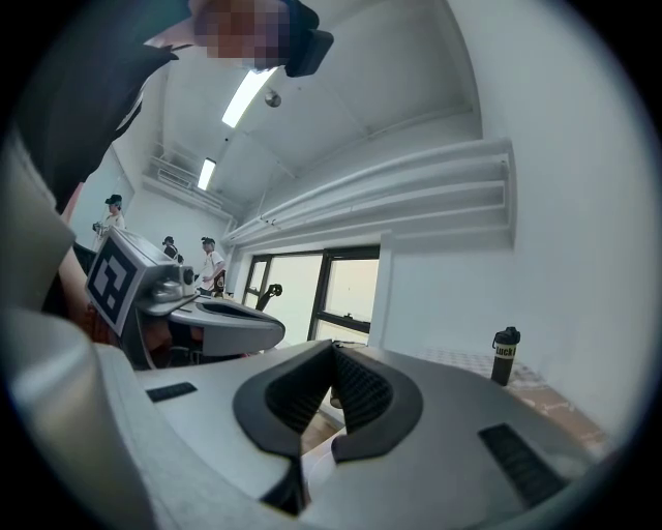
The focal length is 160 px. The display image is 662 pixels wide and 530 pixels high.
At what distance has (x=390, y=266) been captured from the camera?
129.0cm

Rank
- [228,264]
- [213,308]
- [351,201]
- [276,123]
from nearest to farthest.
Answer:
[213,308]
[351,201]
[276,123]
[228,264]

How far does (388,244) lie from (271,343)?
1356mm

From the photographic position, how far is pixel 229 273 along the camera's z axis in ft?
13.096

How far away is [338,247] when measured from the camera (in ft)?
6.769

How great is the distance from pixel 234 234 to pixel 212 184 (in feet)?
5.470

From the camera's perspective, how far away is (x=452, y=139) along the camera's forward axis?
41.03 inches

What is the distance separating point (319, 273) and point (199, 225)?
148.71 inches

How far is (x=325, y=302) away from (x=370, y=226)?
3.774ft

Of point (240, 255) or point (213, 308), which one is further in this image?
point (240, 255)

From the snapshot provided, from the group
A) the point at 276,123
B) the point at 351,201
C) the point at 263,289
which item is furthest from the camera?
the point at 263,289

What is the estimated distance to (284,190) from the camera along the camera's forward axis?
2795 mm

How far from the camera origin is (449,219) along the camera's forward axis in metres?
1.068

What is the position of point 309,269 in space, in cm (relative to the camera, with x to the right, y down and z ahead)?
(-37.3, 12.3, 242.1)

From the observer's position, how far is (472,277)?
877mm

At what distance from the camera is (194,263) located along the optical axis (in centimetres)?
327.6

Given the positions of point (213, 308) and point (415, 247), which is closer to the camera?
point (213, 308)

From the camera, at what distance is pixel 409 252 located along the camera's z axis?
123.3cm

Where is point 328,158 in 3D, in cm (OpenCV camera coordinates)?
(-8.1, -160.7, 218.4)

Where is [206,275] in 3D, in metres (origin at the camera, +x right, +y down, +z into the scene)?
(-1.872, 0.208, 1.926)

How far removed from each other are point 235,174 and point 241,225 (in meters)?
1.524

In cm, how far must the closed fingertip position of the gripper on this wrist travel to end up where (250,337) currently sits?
6.2

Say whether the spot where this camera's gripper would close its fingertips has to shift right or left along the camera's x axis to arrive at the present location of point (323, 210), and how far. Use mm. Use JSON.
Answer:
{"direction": "left", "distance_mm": 103}

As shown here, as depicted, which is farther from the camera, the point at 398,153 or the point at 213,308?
the point at 398,153

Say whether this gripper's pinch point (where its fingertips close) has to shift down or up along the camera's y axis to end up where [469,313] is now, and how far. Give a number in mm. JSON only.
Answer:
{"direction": "down", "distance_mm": 295}

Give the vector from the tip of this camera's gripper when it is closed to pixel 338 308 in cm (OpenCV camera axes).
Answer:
(7.1, 53.7, 179.4)

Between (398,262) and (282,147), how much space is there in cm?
252.8
